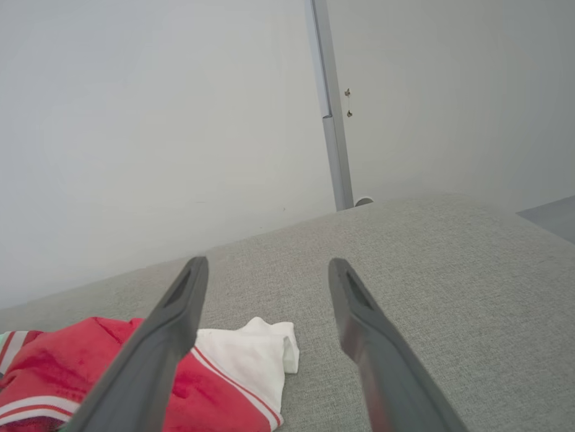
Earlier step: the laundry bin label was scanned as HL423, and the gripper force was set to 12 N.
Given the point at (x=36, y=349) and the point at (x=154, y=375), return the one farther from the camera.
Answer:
The point at (x=36, y=349) is farther.
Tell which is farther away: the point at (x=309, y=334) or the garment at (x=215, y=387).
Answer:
The point at (x=309, y=334), it's more distant.
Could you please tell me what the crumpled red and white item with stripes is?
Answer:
A piece of clothing
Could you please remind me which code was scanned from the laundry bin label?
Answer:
HL423
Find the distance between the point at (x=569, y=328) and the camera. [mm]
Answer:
About 213 mm.
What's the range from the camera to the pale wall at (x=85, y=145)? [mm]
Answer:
Its depth is about 464 mm.
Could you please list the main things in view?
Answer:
Gripper fingers, crumpled cloth, grey surface, pale panels, metal post
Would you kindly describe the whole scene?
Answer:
Two dark gripper fingers reach over a grey, fabric-like surface with a curved edge. A crumpled red and white piece of clothing lies at the lower left. Behind the surface are plain pale panels with a grey metal post between them.
